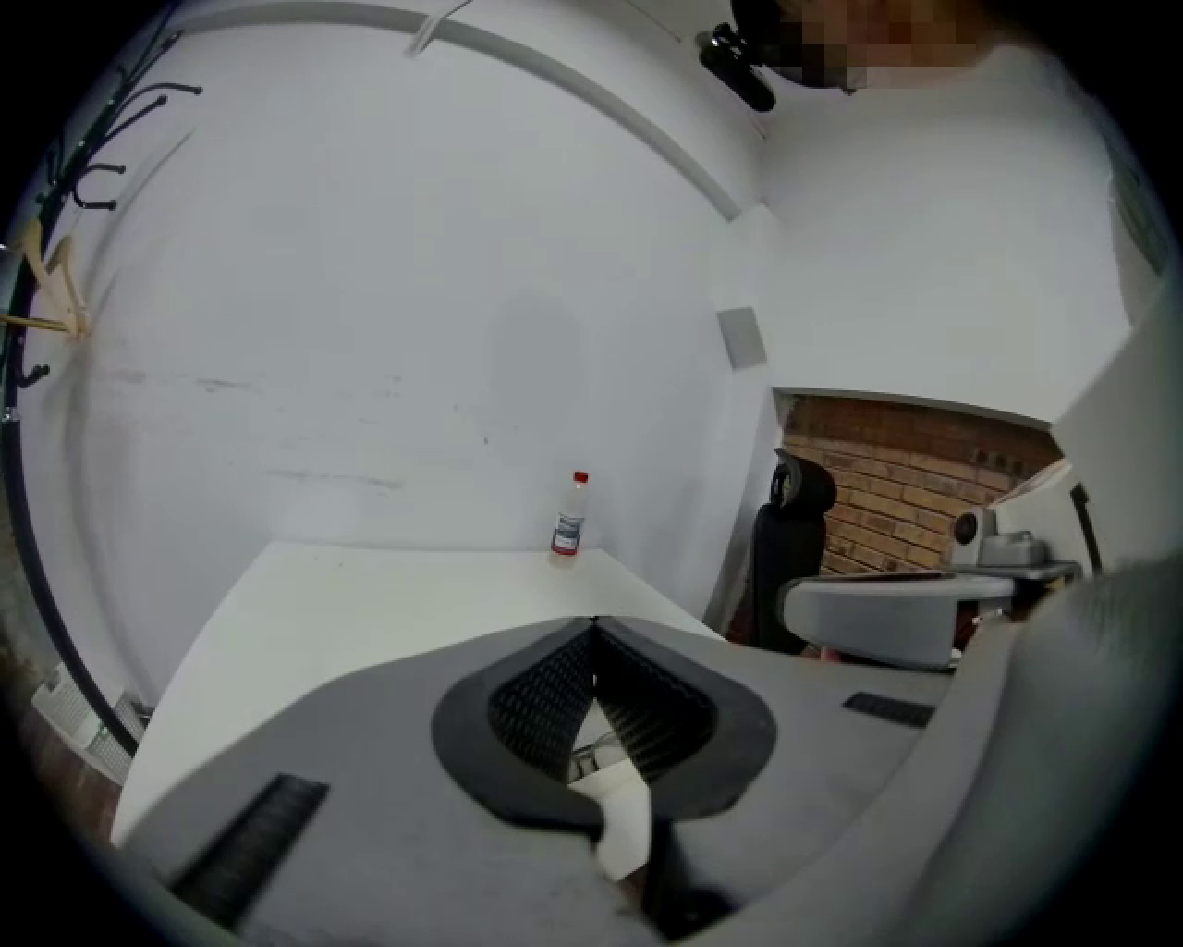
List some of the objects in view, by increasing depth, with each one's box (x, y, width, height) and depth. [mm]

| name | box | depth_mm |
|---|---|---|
| black office chair | [750, 449, 85, 206] | 626 |
| plastic bottle | [551, 472, 37, 85] | 633 |

